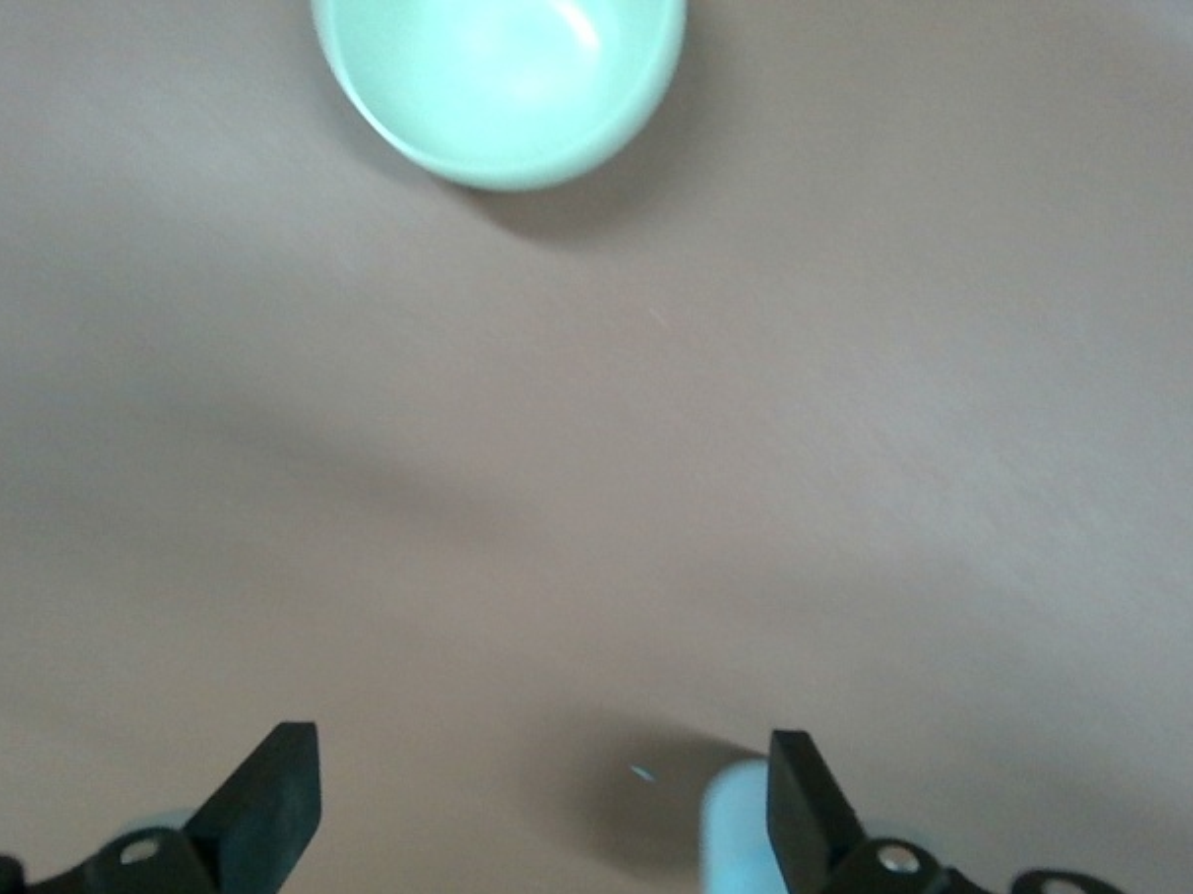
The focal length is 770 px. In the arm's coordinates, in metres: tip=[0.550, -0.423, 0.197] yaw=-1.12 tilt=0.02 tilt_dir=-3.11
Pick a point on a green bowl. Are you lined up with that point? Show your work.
Green bowl: at (499, 83)
Where the gripper would land: (575, 565)
Offset right in the picture: about -0.026 m
Offset up in the picture: about 0.214 m
Picture right, in the arm's axes = (cos(yaw), sin(yaw)) = (cos(-1.12), sin(-1.12)) = (0.436, -0.900)
Picture up, in the arm's axes = (-sin(yaw), cos(yaw)) = (0.900, 0.436)
Move = offset right * picture right + offset up * picture up = -0.026 * (0.436, -0.900) + 0.214 * (0.900, 0.436) = (0.181, 0.117) m
New position = tip + move = (0.550, -0.423) + (0.181, 0.117) = (0.731, -0.306) m
Distance to move = sqrt(0.181^2 + 0.117^2) = 0.216 m
Lined up (within 0.02 m)? 0.216 >= 0.02, so no
